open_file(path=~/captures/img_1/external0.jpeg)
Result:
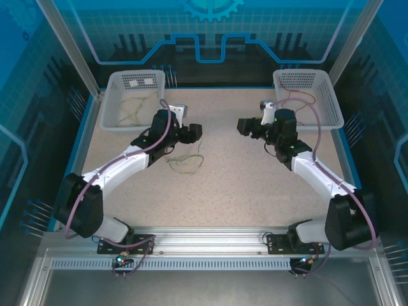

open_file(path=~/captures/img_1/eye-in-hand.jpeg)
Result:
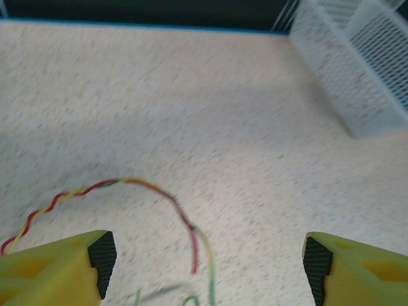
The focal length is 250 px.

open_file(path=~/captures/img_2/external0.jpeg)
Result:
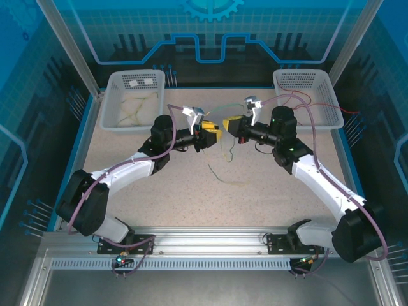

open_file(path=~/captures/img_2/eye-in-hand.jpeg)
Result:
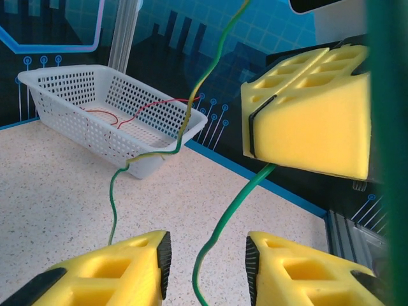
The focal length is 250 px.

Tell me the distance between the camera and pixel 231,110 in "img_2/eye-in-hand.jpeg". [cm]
68.2 centimetres
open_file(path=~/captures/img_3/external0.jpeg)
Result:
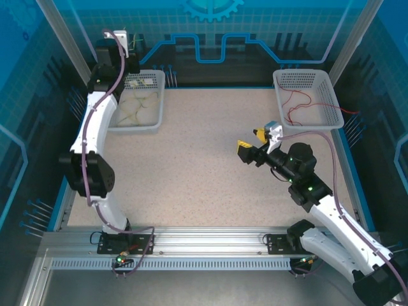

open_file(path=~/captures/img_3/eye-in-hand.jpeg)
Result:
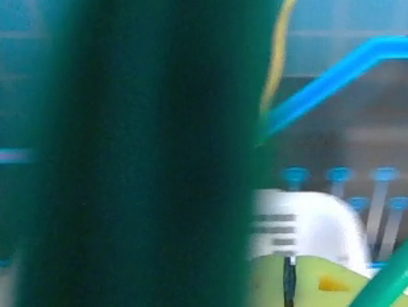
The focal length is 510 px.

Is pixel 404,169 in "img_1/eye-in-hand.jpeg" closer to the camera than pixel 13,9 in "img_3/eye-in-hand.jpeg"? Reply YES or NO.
NO
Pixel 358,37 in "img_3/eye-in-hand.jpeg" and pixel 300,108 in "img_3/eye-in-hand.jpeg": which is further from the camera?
pixel 300,108 in "img_3/eye-in-hand.jpeg"
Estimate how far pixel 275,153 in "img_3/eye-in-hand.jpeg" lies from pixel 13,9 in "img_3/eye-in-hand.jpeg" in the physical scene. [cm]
20.8 centimetres
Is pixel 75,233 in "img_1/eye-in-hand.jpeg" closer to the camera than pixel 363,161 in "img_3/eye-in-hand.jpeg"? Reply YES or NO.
YES
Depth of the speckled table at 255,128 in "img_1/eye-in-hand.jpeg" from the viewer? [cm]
39.1 centimetres
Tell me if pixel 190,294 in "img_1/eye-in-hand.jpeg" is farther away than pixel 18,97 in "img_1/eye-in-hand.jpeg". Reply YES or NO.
NO
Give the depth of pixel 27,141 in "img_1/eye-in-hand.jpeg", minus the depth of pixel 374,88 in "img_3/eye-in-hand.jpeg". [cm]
-7.0 centimetres
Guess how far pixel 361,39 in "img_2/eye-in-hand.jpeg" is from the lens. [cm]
10.5 centimetres
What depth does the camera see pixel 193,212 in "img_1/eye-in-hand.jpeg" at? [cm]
29.2 centimetres
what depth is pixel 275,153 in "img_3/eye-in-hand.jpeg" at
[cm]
40.2 centimetres
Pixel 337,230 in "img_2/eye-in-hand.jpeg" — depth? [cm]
60.6 centimetres
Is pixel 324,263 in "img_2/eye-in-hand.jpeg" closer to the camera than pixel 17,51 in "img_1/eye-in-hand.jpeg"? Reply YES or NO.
YES
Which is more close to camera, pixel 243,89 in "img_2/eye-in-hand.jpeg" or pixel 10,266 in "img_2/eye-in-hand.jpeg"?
pixel 243,89 in "img_2/eye-in-hand.jpeg"
